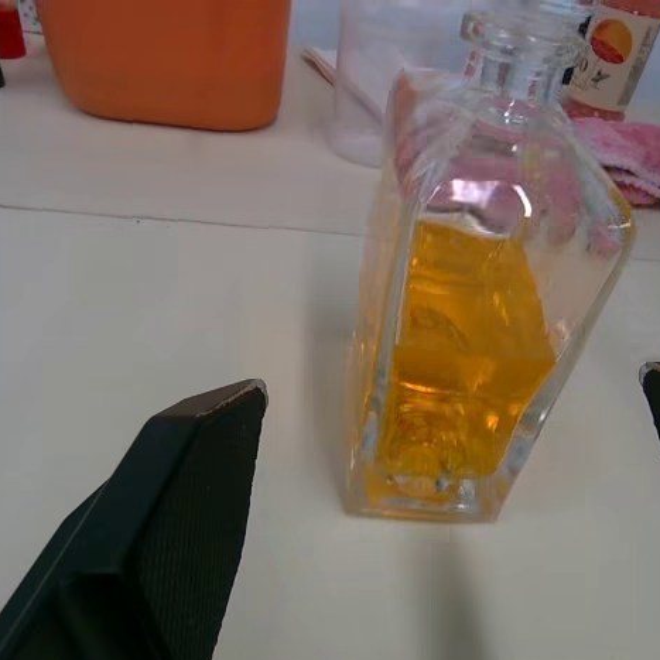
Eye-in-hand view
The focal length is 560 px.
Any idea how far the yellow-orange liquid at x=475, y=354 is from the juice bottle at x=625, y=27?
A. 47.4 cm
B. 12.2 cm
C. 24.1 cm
A
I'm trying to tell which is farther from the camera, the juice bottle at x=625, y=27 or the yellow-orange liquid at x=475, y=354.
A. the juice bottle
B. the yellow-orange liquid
A
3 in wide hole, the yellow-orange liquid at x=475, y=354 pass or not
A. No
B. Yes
B
